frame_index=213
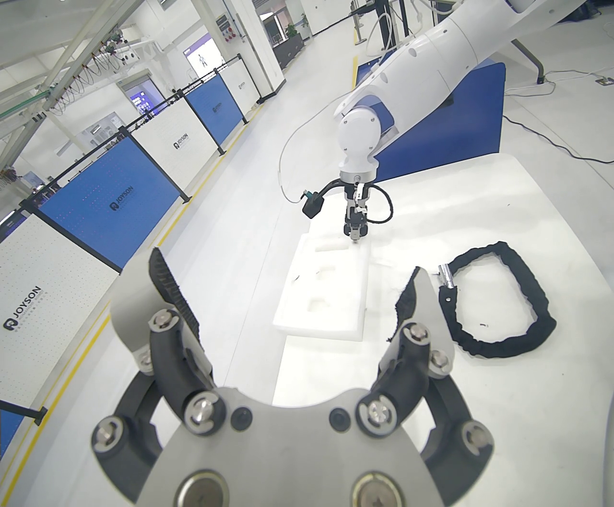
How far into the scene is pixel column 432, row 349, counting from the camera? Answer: About 8 centimetres.
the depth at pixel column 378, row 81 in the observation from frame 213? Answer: About 34 centimetres.
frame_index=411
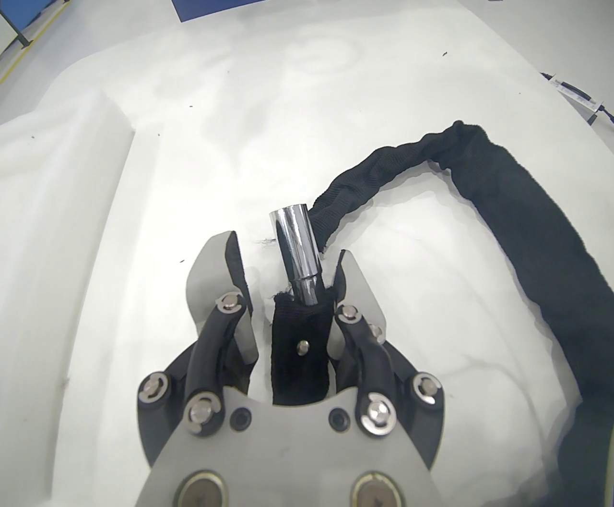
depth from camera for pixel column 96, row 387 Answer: About 13 centimetres.
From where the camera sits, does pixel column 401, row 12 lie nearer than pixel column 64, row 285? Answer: No.
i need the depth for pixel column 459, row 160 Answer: About 14 centimetres.
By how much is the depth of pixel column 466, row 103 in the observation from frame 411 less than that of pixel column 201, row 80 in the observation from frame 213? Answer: 395 centimetres.
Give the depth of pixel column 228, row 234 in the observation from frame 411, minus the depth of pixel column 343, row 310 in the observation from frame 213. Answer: -38 centimetres.
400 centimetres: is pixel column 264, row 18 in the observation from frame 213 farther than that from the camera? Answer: Yes.
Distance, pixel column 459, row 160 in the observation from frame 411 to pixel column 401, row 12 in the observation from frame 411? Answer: About 26 centimetres.
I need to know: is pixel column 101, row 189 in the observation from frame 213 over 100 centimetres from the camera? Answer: Yes.
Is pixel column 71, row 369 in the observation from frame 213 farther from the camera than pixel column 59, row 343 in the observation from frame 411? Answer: Yes.
